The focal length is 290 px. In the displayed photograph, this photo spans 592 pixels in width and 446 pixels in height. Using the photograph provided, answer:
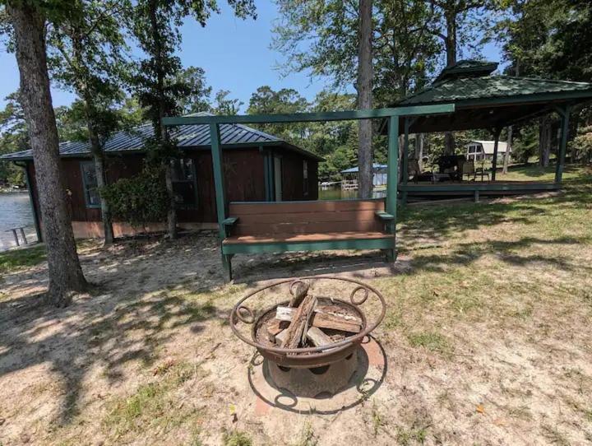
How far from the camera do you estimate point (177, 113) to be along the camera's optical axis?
7496 millimetres

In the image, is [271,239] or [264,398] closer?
[264,398]

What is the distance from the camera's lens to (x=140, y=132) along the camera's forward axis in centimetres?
791

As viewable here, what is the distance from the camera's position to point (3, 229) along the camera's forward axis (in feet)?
48.8

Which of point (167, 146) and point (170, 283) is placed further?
point (167, 146)

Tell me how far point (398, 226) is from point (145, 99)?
6614mm

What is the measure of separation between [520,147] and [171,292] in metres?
36.7

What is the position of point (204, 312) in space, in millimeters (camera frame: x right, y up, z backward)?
(-1032, -1004, -3299)

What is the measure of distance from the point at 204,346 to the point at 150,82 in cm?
665

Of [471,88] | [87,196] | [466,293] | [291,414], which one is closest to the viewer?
[291,414]

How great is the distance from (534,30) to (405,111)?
17342 mm

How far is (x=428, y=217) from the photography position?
7180 millimetres

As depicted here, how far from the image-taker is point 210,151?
336 inches

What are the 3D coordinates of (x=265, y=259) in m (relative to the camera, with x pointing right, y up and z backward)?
(-0.53, -0.64, -5.15)

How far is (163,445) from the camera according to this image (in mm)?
1712

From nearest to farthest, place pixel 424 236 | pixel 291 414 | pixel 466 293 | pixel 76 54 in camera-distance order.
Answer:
1. pixel 291 414
2. pixel 466 293
3. pixel 424 236
4. pixel 76 54

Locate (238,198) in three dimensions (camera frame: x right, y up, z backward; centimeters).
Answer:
(-169, 72, -869)

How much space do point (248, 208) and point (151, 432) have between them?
10.2ft

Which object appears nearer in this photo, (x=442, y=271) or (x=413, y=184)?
(x=442, y=271)

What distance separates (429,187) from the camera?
29.0ft

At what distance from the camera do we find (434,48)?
15.3 m

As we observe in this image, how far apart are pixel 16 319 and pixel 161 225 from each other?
5.65 metres

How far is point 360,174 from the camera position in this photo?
24.1 ft
